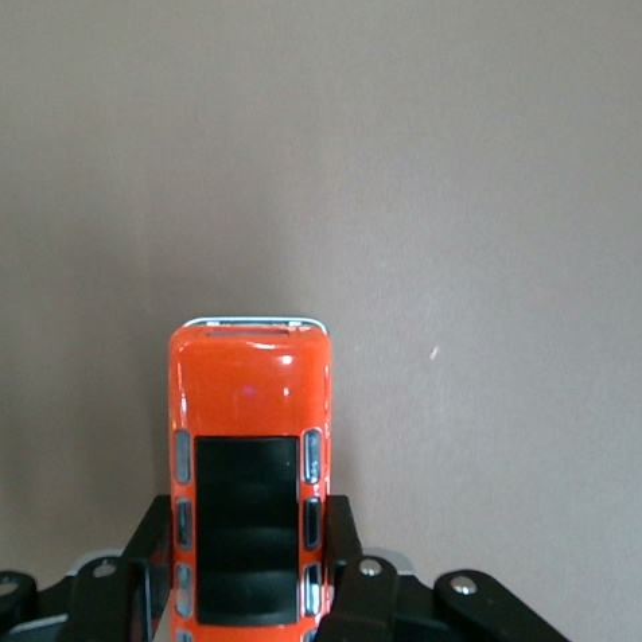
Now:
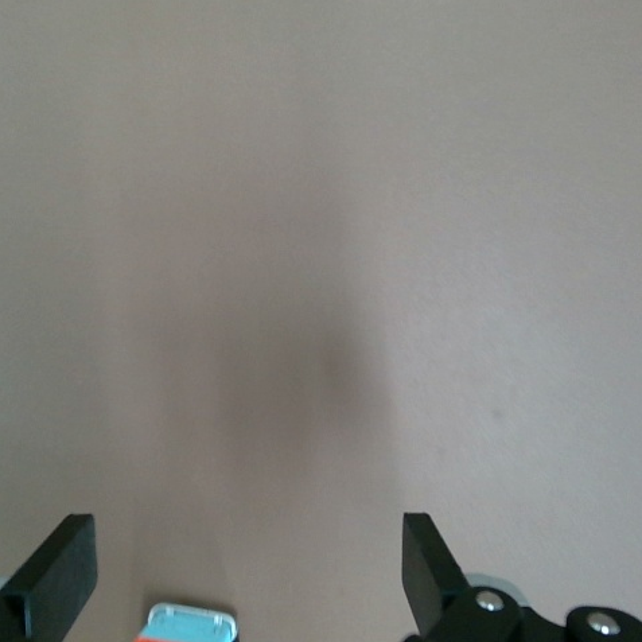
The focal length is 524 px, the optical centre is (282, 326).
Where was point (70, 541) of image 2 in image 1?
on the gripper
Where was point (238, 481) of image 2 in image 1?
[271, 203]
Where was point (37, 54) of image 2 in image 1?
out of view
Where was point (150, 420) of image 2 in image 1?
[115, 110]
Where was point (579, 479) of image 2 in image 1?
out of view
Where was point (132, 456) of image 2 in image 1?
[83, 173]
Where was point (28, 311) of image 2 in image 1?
out of view
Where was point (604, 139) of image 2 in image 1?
out of view
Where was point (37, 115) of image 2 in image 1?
out of view
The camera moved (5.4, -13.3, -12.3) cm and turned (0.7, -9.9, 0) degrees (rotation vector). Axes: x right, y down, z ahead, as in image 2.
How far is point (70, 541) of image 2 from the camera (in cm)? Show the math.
Same point in image 1: it moves with the camera, so can't triangulate
Depth ≈ 13.4 cm
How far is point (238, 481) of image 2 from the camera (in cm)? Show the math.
Same point in image 1: (271, 203)
Lens distortion: small
Corrected for the turn = (271, 203) rotated by (-0.7, 9.9, 0) degrees = (362, 208)
Parallax in y = 208 − 481 = -273 px
Pixels from centre = 208 − 326 = -118 px
Depth = (focal length × move down − pixels from centre × move ahead) ÷ parallax = (524 × (-13.3) − (-118) × (-12.3)) ÷ (-273) = (-6969.2 − 1451.4) ÷ (-273) = -8420.6 ÷ (-273) = 30.8 cm
